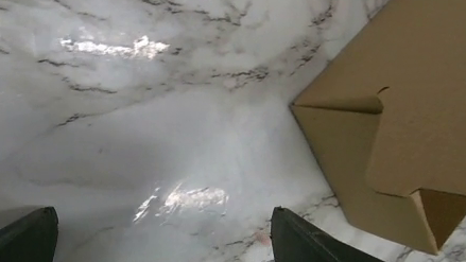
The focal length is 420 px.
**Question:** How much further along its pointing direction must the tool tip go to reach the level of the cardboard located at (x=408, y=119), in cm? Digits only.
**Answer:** 1.9

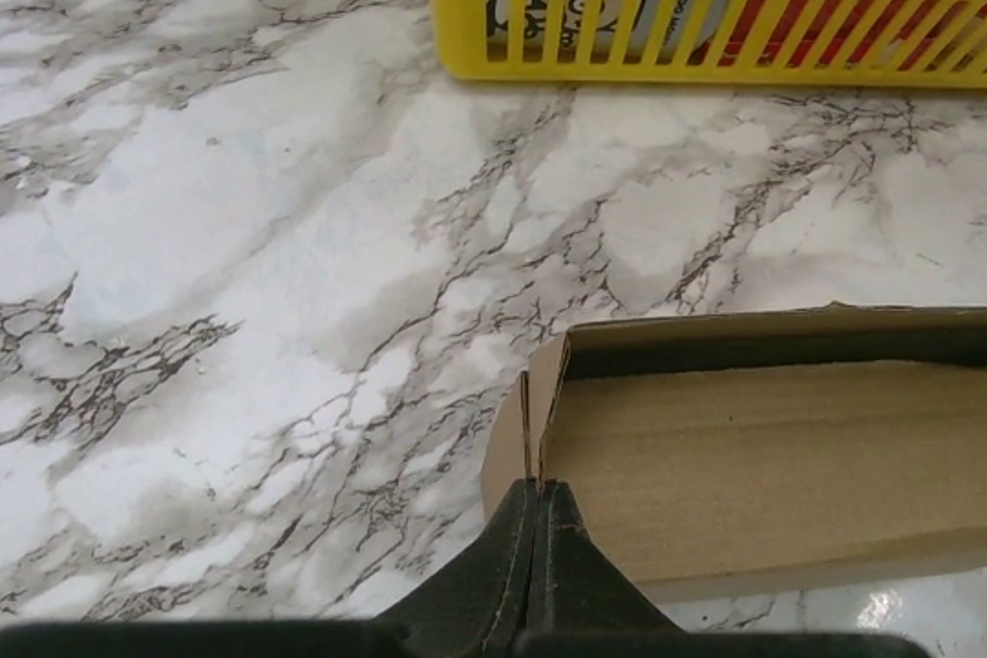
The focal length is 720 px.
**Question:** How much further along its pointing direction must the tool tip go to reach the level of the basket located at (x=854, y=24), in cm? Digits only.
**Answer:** 23.4

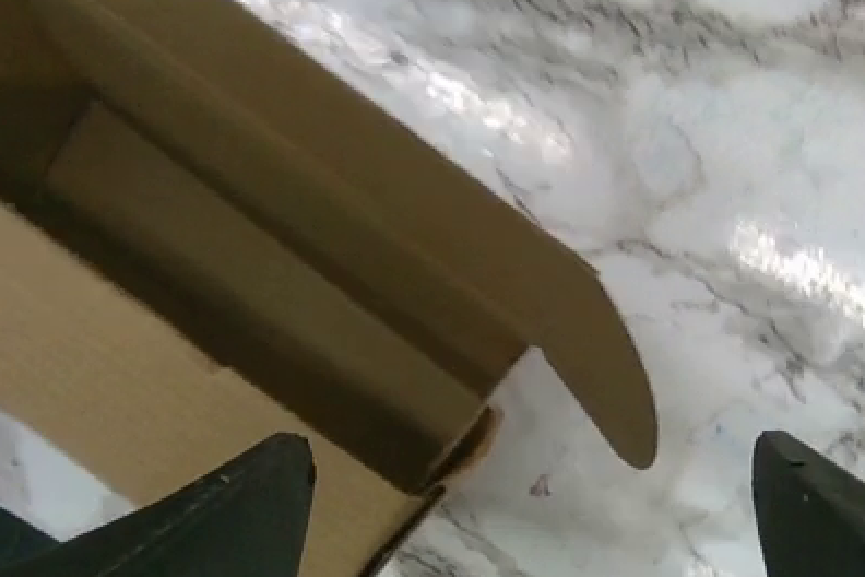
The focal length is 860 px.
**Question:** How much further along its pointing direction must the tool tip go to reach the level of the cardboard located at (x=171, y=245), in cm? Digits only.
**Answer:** 13.3

